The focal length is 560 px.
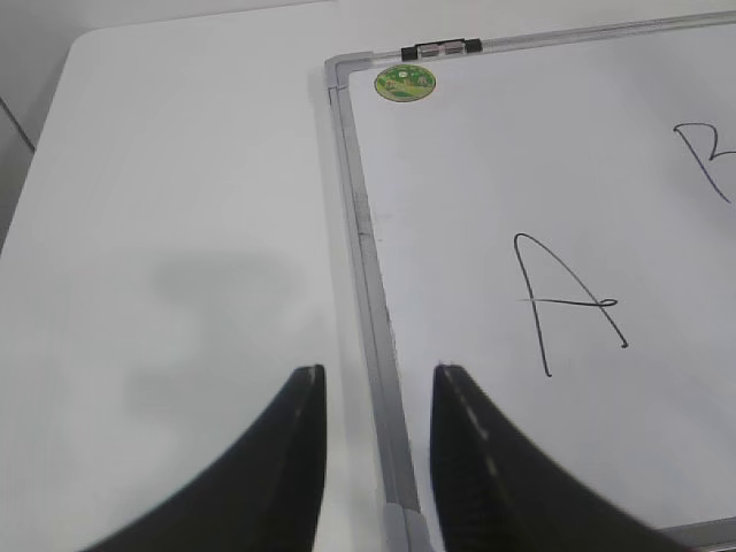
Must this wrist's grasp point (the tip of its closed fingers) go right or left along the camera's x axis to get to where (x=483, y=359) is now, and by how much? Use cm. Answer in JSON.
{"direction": "right", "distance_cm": 7.1}

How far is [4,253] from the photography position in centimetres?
43.3

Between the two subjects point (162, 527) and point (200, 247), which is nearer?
point (162, 527)

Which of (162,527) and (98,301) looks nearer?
(162,527)

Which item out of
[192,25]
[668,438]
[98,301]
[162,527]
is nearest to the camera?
[162,527]

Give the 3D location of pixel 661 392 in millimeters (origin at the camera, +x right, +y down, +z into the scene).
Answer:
(175, 81, 341)

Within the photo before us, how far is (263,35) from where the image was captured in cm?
61.2

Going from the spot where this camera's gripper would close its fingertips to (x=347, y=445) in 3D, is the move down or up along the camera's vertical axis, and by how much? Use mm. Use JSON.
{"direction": "down", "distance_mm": 74}

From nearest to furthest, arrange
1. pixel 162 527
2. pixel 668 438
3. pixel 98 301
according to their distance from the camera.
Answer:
pixel 162 527, pixel 668 438, pixel 98 301

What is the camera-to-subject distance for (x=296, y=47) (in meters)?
0.595

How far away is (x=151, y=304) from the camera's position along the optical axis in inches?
15.69

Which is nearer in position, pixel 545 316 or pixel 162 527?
pixel 162 527

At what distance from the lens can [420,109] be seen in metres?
0.521

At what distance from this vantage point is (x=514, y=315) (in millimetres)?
379

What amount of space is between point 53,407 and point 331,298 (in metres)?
0.185

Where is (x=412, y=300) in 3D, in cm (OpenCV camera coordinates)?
(3.1, 3.0, 39.0)

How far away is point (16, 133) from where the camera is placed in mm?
633

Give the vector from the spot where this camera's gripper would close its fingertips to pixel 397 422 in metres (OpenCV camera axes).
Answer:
(0.015, 0.063, 0.216)

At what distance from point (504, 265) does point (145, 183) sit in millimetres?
300

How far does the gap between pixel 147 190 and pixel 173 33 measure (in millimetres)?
243

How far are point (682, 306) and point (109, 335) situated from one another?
1.255 feet

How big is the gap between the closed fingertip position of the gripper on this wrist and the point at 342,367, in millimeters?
245

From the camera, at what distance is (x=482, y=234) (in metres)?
0.424

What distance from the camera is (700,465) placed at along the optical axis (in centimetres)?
31.4

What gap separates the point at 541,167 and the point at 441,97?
12.4 cm

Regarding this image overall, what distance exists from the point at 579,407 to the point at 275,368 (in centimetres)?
18.7

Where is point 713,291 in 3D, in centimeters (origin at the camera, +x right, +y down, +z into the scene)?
(23.2, 2.3, 38.4)
